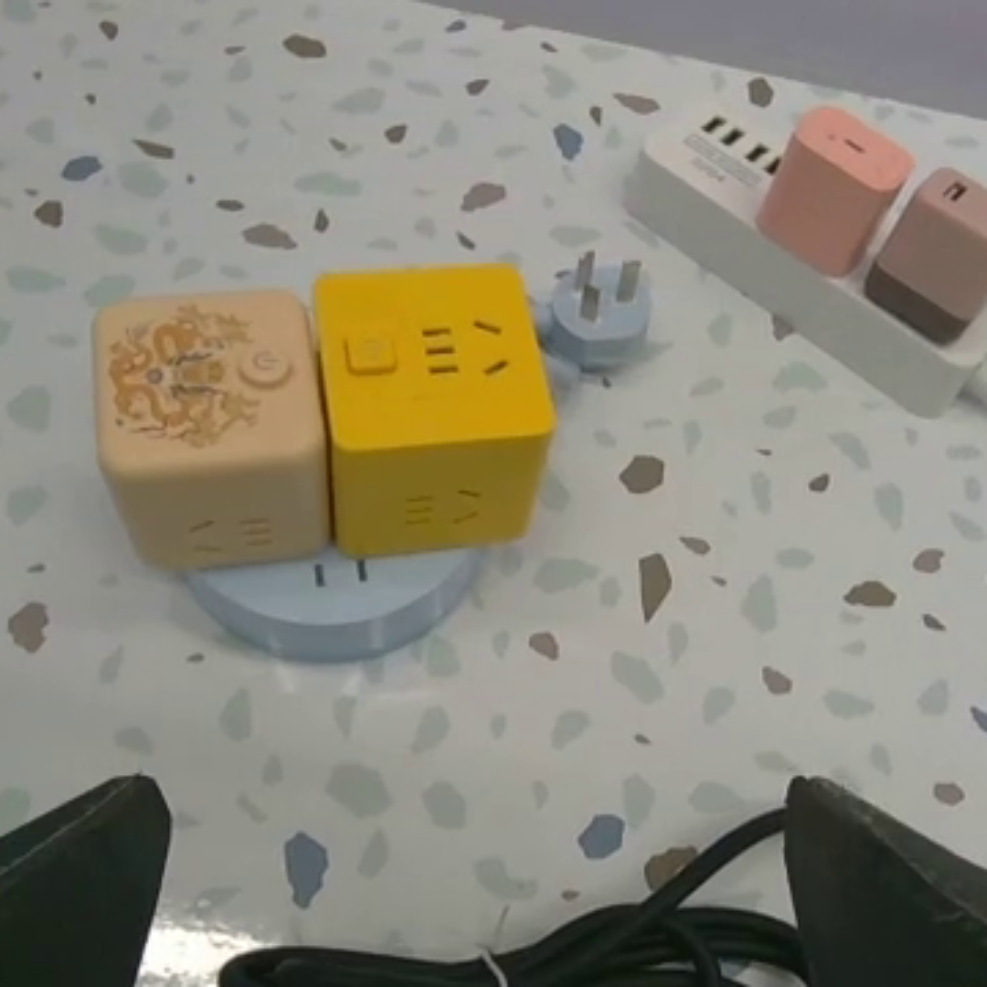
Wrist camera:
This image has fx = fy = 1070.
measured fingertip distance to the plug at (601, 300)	279 millimetres
